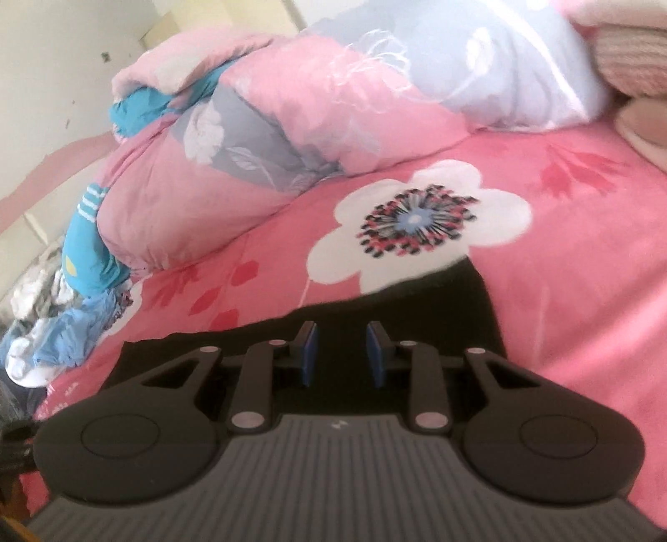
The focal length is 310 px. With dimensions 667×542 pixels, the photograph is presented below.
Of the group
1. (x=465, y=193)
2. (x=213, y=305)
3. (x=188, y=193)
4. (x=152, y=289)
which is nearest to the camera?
(x=465, y=193)

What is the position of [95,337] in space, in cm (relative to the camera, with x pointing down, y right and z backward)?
(16.2, -49.8, -47.9)

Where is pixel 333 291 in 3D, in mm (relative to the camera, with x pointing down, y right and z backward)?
(33, -5, -303)

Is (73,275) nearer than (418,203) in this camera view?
No

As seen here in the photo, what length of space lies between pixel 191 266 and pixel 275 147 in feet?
0.843

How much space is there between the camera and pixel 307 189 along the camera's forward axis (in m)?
0.520

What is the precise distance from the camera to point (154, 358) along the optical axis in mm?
324

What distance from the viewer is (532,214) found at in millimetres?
258

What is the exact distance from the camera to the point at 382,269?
0.296 m

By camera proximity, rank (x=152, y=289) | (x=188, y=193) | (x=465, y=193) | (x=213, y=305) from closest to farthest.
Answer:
(x=465, y=193), (x=213, y=305), (x=188, y=193), (x=152, y=289)

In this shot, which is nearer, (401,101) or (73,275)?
(401,101)

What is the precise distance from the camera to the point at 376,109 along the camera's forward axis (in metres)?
0.362

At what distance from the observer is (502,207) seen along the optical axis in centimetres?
28.7

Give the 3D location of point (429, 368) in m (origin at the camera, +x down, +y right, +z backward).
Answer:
(0.032, 0.026, -0.082)

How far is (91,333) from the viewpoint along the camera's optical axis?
18.73 inches

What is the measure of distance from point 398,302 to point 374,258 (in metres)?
0.081

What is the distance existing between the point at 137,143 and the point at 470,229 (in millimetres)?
627

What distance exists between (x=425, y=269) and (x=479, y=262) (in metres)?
0.048

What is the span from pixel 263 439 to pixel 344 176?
47.8 cm

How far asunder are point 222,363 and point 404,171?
399 millimetres

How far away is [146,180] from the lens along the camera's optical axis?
1.549ft

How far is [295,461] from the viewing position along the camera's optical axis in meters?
0.043
